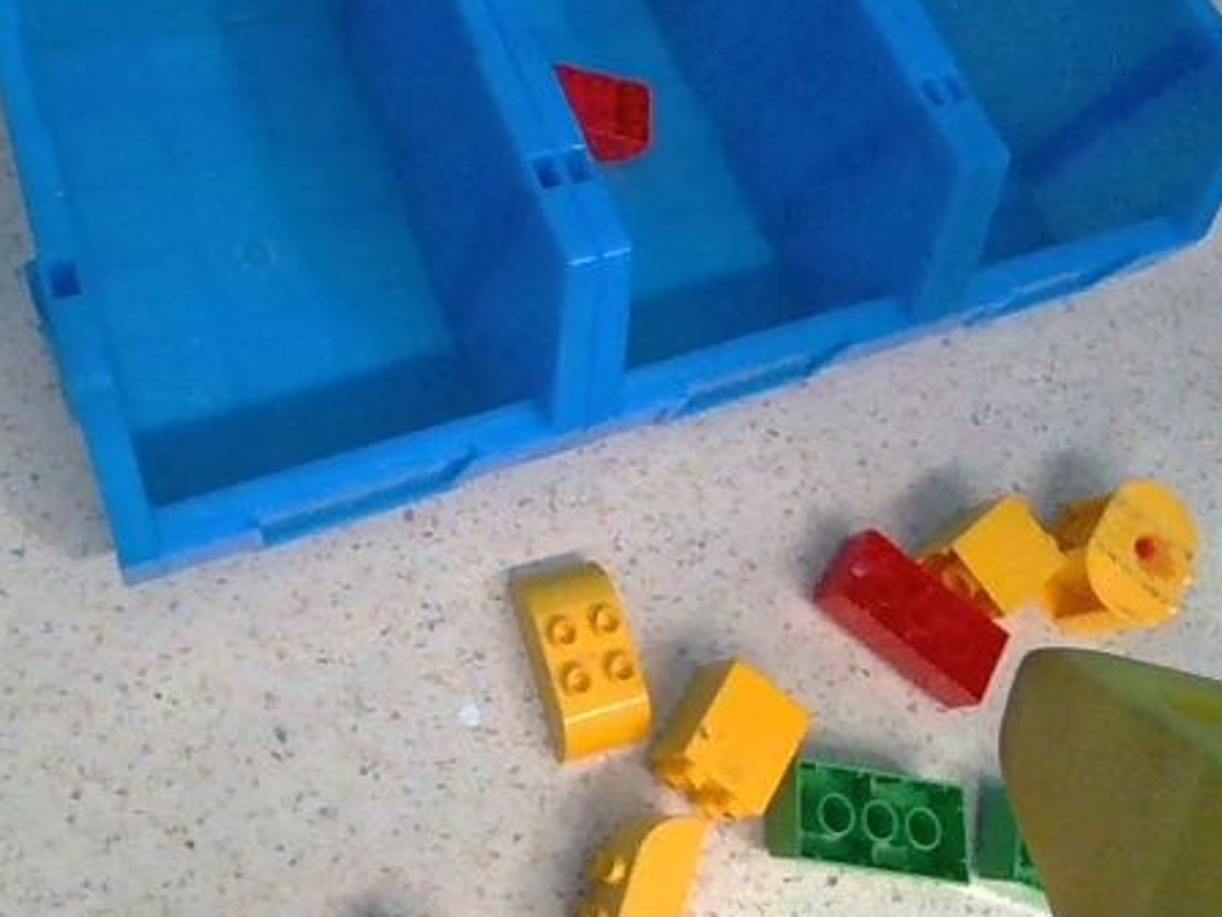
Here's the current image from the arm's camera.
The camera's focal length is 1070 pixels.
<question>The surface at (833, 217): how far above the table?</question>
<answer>It's 4.5 cm up.</answer>
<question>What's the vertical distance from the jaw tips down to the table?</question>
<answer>The drop is 27.8 cm.</answer>
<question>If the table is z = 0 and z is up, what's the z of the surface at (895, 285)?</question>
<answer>Its height is 5.8 cm.</answer>
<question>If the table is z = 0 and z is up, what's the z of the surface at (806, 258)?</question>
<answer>It's 1.9 cm up.</answer>
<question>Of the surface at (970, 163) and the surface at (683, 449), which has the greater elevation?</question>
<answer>The surface at (970, 163) is higher.</answer>
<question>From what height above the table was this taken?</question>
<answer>It's 37.5 cm up.</answer>
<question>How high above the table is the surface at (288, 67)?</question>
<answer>Its height is 0.0 cm.</answer>
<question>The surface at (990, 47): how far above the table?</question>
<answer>It's 2.8 cm up.</answer>
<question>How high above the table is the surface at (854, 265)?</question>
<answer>It's 4.4 cm up.</answer>
